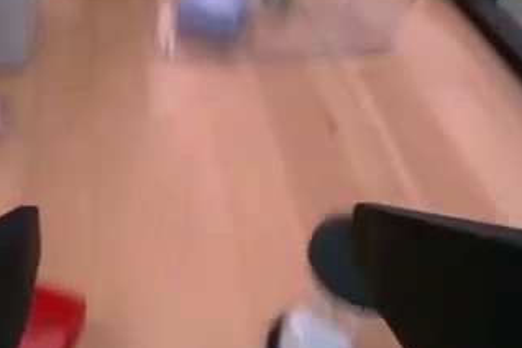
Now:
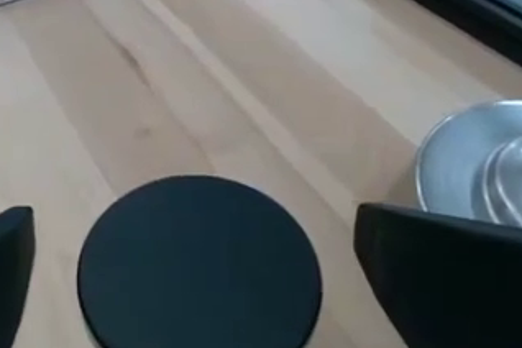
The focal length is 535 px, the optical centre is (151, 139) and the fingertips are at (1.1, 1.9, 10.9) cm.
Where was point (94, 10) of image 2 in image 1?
[314, 79]
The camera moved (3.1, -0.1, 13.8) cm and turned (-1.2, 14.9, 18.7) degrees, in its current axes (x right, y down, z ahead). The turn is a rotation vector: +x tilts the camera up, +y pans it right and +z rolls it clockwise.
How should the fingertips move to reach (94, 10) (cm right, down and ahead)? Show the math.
Same point in image 1: (314, 79)
Lens distortion: small
Without the rotation = (314, 79) rotated by (1.2, -14.9, -18.7) degrees = (144, 45)
Disparity in x = 144 − 94 = 50 px
Pixels from centre = 144 − 151 = -7 px
Depth = (focal length × move right − pixels from centre × move ahead) / disparity = (535 × 3.1 − (-7) × 13.8) / 50 = (1658.5 − (-96.6)) / 50 = 1755.1 / 50 = 35.1 cm
Right of the camera = (x − centre x) × depth / focal length = (94 − 151) × 35.1 / 535 = -3.7 cm
Down from the camera = (y − centre y) × depth / focal length = (10 − 139) × 35.1 / 535 = -8.5 cm
From the fingertips = (right, down, depth) − fingertips = (-3.7, -8.5, 35.1) − (1.1, 1.9, 10.9) = (-4.8, -10.4, 24.2) cm
Between the fingers? no
